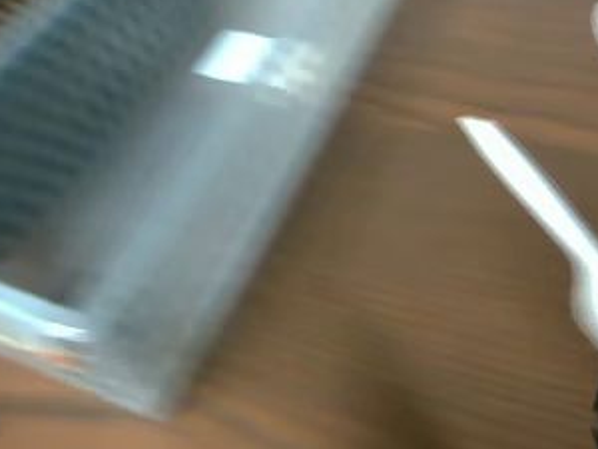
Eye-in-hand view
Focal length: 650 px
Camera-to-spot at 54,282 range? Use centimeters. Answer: Roughly 29.3 centimeters.
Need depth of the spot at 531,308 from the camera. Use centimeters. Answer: Roughly 25.8 centimeters.
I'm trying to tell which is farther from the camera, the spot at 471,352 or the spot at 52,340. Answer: The spot at 471,352.
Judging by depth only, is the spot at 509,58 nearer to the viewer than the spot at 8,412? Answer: No.
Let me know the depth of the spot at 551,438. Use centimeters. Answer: Roughly 22.7 centimeters.
